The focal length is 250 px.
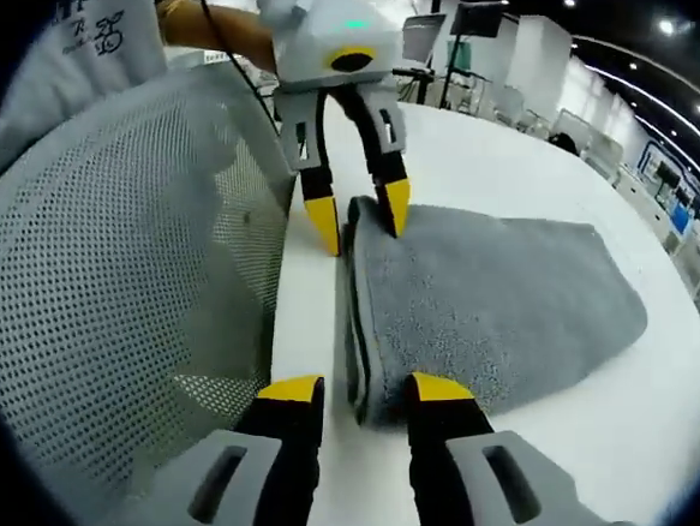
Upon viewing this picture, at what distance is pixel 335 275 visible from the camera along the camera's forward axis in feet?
0.626

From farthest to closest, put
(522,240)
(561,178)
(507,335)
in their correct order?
(561,178)
(522,240)
(507,335)

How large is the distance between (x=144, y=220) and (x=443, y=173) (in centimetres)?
34.8

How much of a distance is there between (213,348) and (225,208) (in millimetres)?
102

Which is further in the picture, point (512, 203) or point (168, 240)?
point (512, 203)

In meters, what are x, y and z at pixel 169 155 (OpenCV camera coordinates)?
(-0.118, -0.070, 0.125)

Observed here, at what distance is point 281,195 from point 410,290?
6.51 inches

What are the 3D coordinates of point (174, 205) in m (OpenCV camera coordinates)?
(-0.108, -0.035, 0.126)

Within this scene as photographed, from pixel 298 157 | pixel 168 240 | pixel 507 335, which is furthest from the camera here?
pixel 298 157

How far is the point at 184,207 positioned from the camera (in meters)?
0.134

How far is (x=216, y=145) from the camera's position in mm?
169

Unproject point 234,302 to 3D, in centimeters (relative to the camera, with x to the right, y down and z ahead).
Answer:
(-7.8, 2.6, 15.8)

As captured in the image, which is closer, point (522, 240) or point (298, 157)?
point (298, 157)

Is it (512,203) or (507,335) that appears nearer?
(507,335)

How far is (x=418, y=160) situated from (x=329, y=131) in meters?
0.172

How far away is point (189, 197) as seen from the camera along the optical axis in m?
0.139

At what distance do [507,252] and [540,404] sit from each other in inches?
5.19

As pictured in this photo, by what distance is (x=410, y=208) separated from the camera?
0.739ft

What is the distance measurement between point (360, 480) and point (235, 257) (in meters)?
0.165

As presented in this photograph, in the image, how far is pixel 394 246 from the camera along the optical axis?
0.635ft

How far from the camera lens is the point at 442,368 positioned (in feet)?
0.424

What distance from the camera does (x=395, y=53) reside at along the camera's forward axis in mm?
105

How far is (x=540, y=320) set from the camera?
0.151 metres
